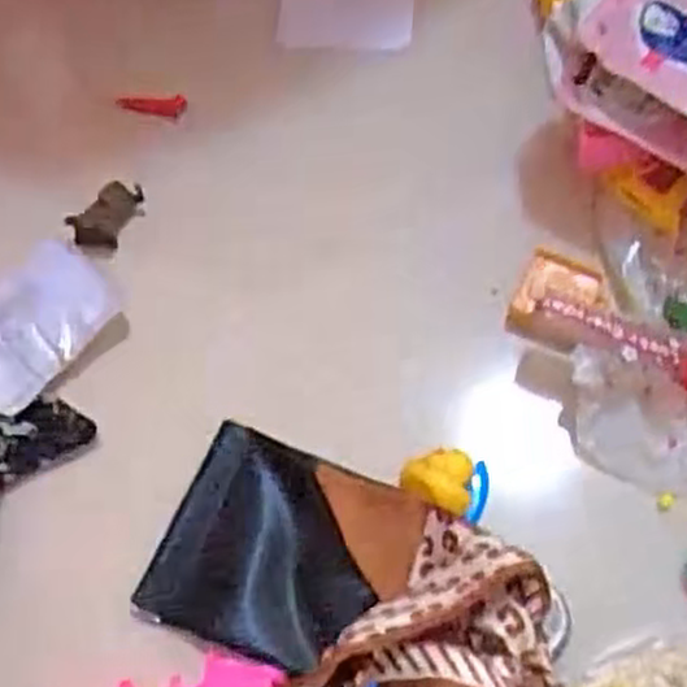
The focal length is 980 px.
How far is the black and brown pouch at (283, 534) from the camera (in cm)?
44.2
